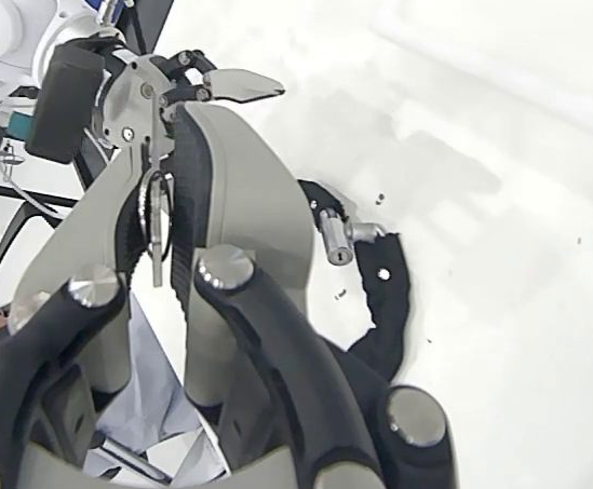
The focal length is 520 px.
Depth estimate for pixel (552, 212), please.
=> about 34.1 cm
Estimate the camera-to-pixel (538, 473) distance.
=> about 33.8 cm
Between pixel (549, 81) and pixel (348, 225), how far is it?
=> about 17.5 cm
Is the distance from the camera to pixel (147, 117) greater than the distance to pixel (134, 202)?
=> yes
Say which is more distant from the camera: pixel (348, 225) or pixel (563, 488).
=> pixel (348, 225)
